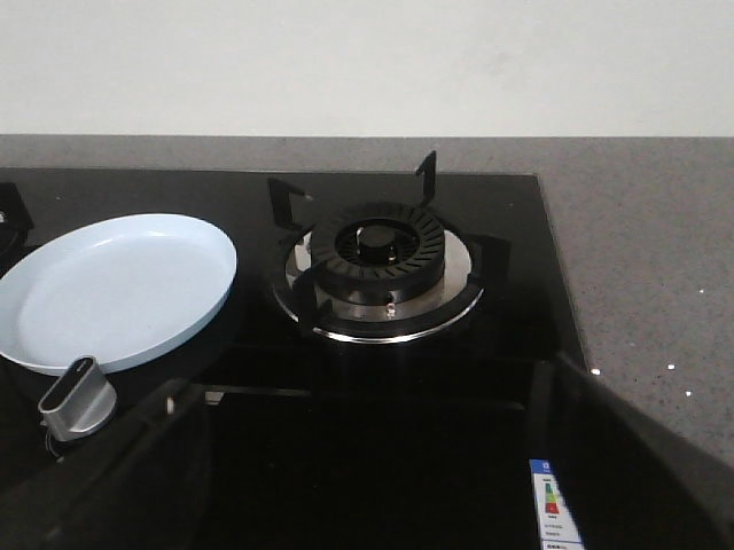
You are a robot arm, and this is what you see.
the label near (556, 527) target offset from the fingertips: 9.6 centimetres right, 16.1 centimetres down, 13.0 centimetres forward
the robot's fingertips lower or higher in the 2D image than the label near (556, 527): higher
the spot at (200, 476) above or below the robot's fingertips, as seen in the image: below
